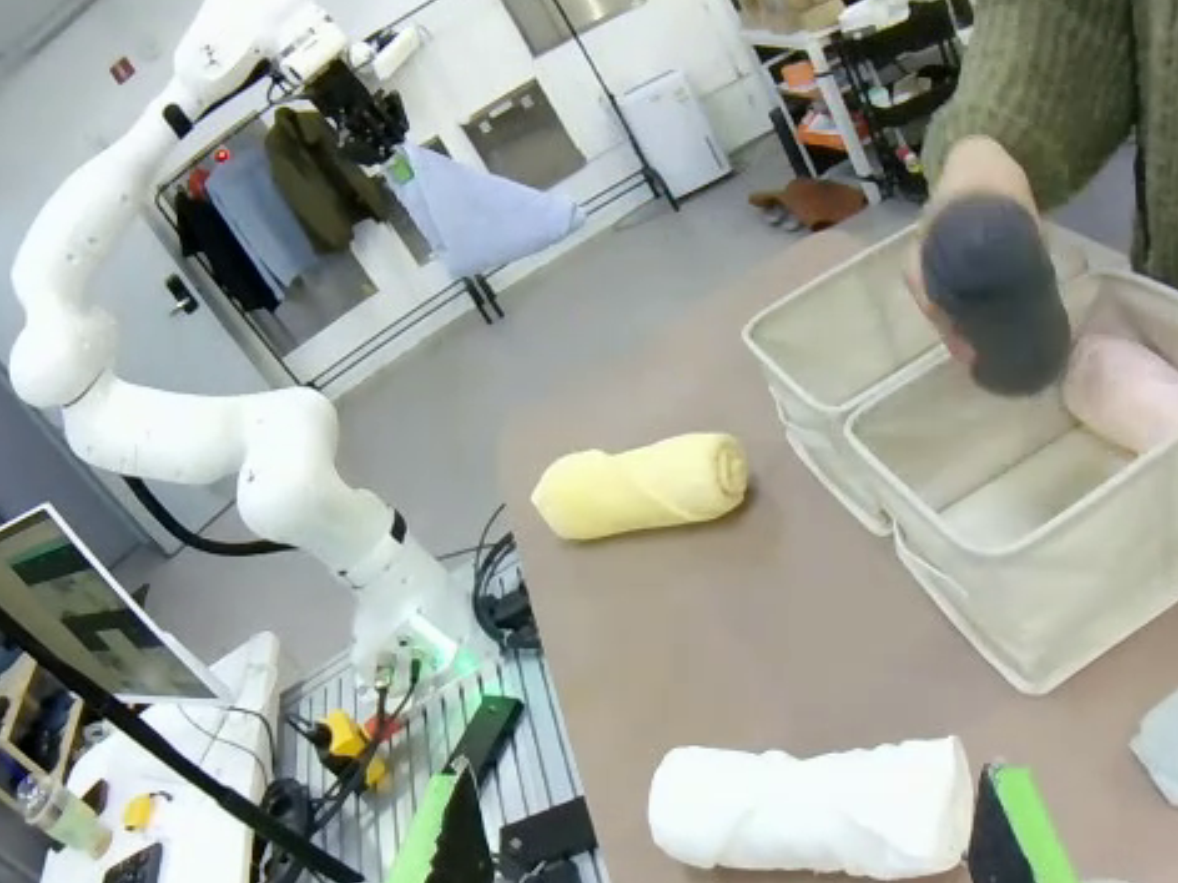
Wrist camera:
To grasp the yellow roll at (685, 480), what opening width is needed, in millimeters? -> approx. 78 mm
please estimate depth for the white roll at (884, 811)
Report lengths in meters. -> approx. 0.515 m
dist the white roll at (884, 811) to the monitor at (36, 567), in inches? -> approx. 42.4 in
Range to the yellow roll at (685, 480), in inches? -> approx. 34.3 in
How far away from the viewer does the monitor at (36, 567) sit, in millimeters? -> approx. 944 mm
